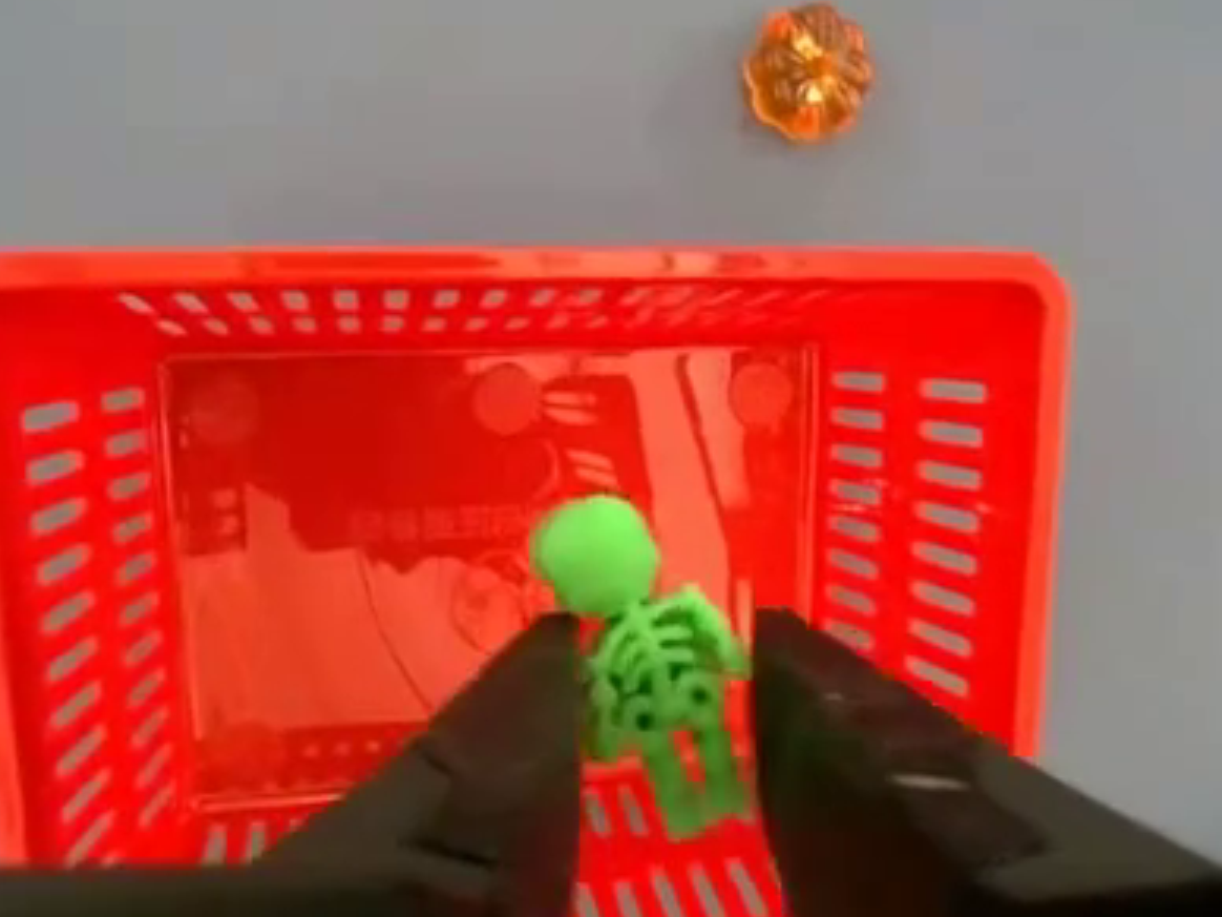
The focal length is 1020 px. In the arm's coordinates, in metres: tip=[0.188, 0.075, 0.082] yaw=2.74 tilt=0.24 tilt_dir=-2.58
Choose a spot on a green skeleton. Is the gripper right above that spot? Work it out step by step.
Green skeleton: pixel (644, 647)
Going straight down, the gripper lands at: (675, 662)
Error right in the picture ≈ -0.004 m
Error up in the picture ≈ 0.003 m
Picture right, in the arm's axes = (cos(yaw), sin(yaw)) = (cos(2.74), sin(2.74)) = (-0.920, 0.391)
Picture up, in the arm's axes = (-sin(yaw), cos(yaw)) = (-0.391, -0.920)
Move = error right × picture right + error up × picture up = -0.004 × (-0.920, 0.391) + 0.003 × (-0.391, -0.920) = (0.003, -0.004) m
New position = tip + move = (0.188, 0.075) + (0.003, -0.004) = (0.191, 0.071) m
Length of the move = √(0.003² + (-0.004)²) = 0.005 m
Lined up (within 0.02 m)? 0.005 < 0.02, so yes
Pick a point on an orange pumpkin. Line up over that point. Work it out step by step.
Orange pumpkin: pixel (810, 67)
Going straight down, the gripper lands at: (675, 662)
Error right in the picture ≈ 0.045 m
Error up in the picture ≈ 0.082 m
Picture right, in the arm's axes = (cos(yaw), sin(yaw)) = (cos(2.74), sin(2.74)) = (-0.920, 0.391)
Picture up, in the arm's axes = (-sin(yaw), cos(yaw)) = (-0.391, -0.920)
Move = error right × picture right + error up × picture up = 0.045 × (-0.920, 0.391) + 0.082 × (-0.391, -0.920) = (-0.073, -0.058) m
New position = tip + move = (0.188, 0.075) + (-0.073, -0.058) = (0.115, 0.017) m
Length of the move = √((-0.073)² + (-0.058)²) = 0.093 m
Already lined up (within 0.02 m)? 0.093 ≥ 0.02, so no
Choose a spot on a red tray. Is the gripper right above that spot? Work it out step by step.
Red tray: pixel (45, 556)
Going straight down, the gripper lands at: (675, 662)
Error right in the picture ≈ -0.078 m
Error up in the picture ≈ 0.004 m
Picture right, in the arm's axes = (cos(yaw), sin(yaw)) = (cos(2.74), sin(2.74)) = (-0.920, 0.391)
Picture up, in the arm's axes = (-sin(yaw), cos(yaw)) = (-0.391, -0.920)
Move = error right × picture right + error up × picture up = -0.078 × (-0.920, 0.391) + 0.004 × (-0.391, -0.920) = (0.070, -0.034) m
New position = tip + move = (0.188, 0.075) + (0.070, -0.034) = (0.258, 0.041) m
Length of the move = √(0.070² + (-0.034)²) = 0.078 m
Lined up (within 0.02 m)? 0.078 ≥ 0.02, so no
